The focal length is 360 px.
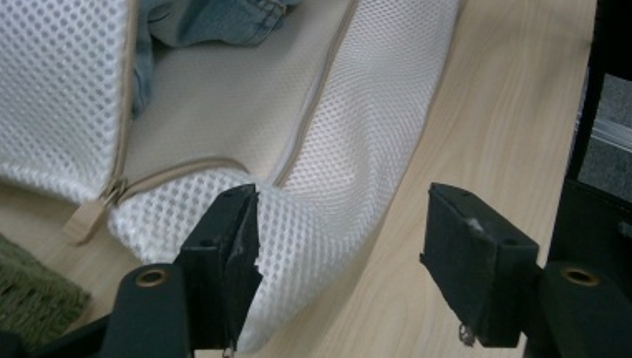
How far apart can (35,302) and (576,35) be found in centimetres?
39.8

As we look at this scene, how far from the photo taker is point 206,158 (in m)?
0.194

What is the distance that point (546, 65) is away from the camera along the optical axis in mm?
276

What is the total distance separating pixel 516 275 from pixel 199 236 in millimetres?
65

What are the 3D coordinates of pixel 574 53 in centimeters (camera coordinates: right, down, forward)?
(20.5, -9.9, 28.6)

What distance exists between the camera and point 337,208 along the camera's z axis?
0.639ft

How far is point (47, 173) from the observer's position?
0.172m

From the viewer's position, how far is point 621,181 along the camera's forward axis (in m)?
0.906

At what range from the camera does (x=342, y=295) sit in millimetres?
177

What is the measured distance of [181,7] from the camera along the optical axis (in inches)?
8.93

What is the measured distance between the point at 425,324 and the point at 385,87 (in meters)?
0.147

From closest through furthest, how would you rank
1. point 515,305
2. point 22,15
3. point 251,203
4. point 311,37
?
point 515,305, point 251,203, point 22,15, point 311,37

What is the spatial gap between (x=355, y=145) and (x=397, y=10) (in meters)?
0.127

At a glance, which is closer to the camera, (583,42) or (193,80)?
(193,80)

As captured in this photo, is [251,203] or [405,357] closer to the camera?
[251,203]

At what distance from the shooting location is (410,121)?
23.4 centimetres

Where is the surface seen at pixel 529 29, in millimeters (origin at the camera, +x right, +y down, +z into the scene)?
(176, -124, 297)

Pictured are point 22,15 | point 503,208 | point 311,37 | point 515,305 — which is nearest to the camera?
point 515,305

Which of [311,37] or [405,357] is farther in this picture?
[311,37]

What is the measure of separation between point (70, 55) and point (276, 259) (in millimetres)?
127

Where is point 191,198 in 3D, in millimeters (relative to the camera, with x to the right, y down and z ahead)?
(-59, 9, 172)

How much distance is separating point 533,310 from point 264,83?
0.654ft

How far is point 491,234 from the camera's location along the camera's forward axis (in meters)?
0.074
